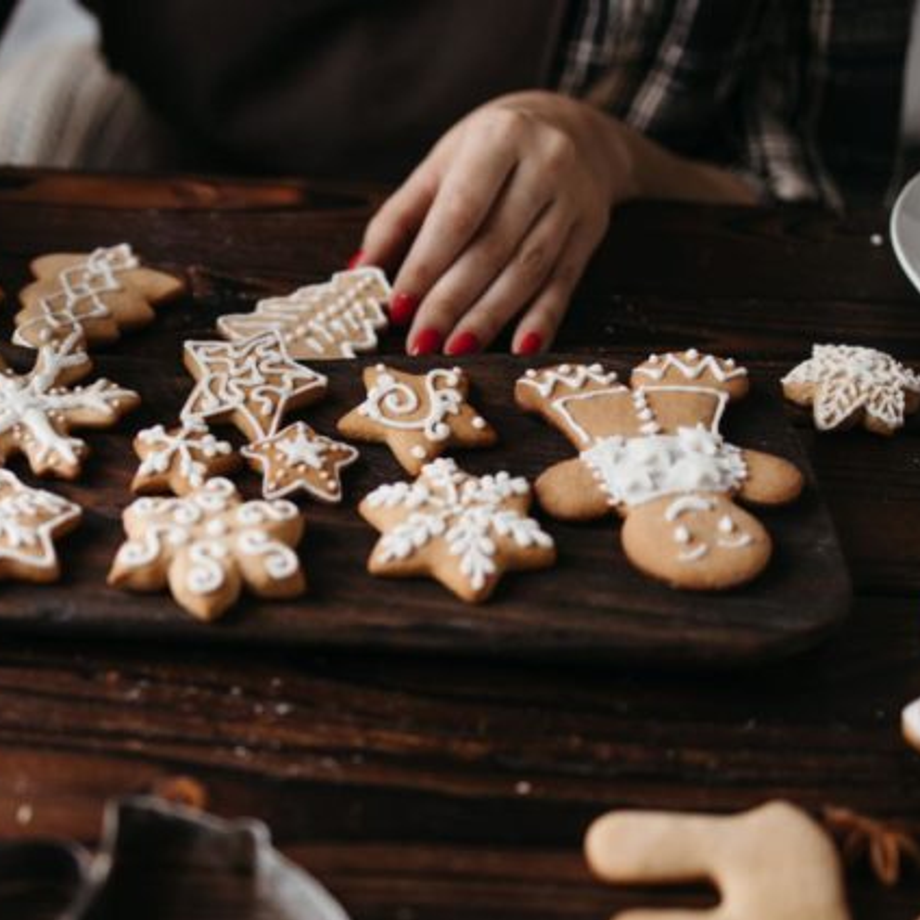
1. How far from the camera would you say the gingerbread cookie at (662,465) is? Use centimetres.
roughly 63.3 cm
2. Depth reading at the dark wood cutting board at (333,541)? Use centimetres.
roughly 61.8 cm
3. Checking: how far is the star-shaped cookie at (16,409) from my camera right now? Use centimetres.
roughly 65.3 cm
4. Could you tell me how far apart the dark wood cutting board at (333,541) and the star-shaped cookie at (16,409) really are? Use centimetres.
roughly 11.3 cm
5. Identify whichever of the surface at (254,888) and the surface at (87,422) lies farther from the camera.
the surface at (87,422)
